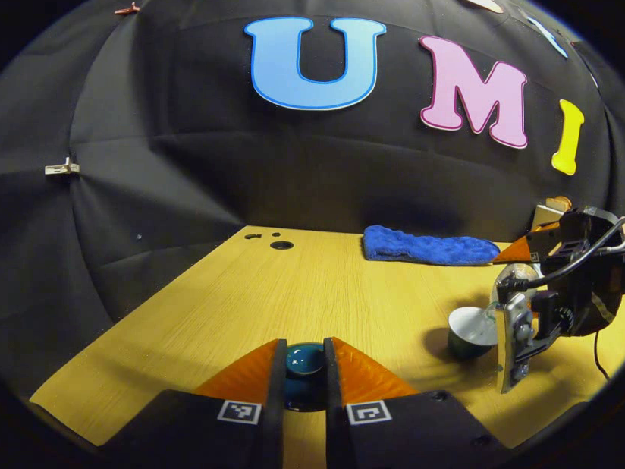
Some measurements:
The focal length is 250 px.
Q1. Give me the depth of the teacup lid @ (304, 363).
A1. 4.5 inches

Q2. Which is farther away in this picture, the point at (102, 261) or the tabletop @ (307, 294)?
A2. the point at (102, 261)

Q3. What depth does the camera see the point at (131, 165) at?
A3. 18.7 inches

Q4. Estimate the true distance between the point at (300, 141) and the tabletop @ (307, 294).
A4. 15.6 inches

